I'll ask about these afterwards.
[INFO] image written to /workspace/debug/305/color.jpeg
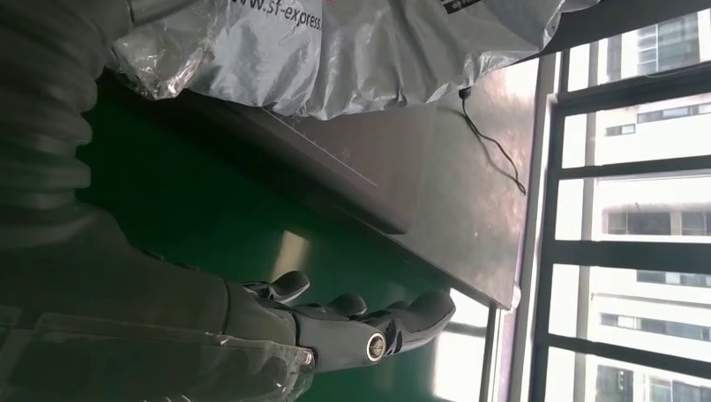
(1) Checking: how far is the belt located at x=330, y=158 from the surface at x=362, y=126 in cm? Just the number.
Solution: 4.4
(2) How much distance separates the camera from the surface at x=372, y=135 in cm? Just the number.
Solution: 29.4
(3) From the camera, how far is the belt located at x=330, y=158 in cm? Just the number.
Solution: 26.0
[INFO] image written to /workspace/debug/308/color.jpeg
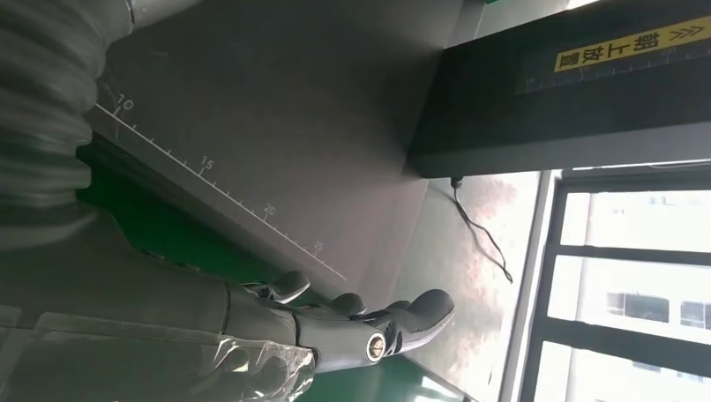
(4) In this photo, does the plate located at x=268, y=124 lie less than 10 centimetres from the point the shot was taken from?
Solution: no
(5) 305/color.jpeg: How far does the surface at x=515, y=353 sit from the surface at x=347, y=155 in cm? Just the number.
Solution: 186.6
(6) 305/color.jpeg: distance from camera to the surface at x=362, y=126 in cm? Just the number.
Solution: 28.7
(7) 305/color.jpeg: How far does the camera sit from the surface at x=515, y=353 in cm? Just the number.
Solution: 179.4
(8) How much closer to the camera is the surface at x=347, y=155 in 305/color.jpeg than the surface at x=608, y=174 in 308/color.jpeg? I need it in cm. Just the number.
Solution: 211.8
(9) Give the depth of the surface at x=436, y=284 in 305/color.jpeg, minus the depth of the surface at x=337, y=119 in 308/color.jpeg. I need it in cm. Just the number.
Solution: 18.7
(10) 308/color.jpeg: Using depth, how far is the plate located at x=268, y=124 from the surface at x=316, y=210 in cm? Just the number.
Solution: 6.8
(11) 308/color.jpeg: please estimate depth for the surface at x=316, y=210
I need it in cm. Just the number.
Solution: 26.6
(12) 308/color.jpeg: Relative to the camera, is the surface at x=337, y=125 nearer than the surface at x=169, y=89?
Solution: no
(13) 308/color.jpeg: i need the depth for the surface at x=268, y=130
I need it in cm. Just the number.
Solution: 23.8
